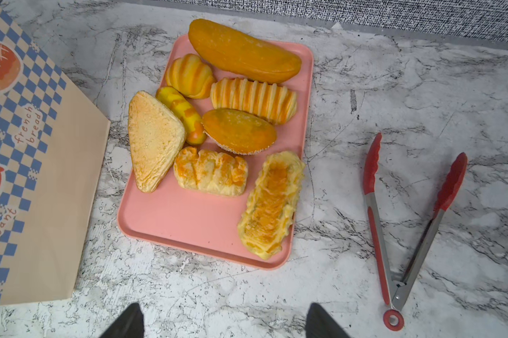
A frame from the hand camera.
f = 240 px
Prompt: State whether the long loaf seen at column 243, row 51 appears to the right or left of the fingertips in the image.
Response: right

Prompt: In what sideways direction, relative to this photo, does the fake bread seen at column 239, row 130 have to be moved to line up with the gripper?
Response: left

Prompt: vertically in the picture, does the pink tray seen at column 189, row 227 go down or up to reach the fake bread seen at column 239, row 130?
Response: up

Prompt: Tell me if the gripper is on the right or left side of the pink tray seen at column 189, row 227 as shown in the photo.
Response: right

